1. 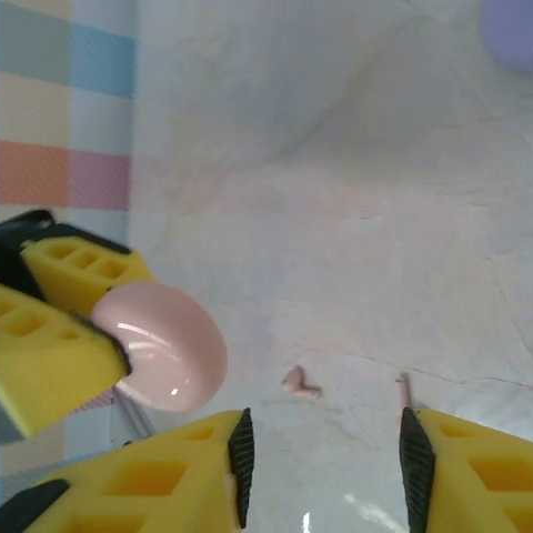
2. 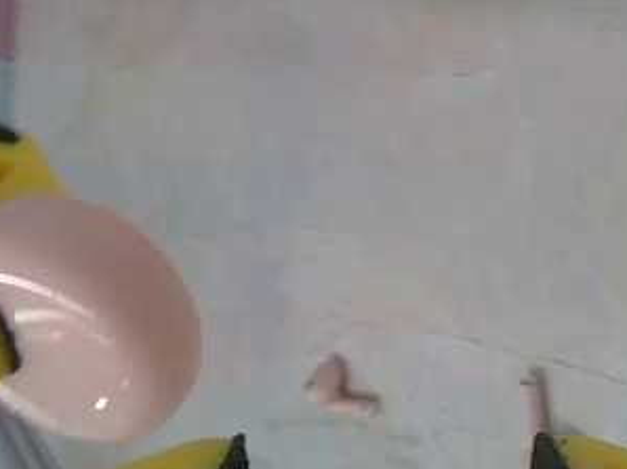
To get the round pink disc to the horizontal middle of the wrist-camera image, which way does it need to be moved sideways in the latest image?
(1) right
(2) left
1

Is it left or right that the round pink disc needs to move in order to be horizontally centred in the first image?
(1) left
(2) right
2

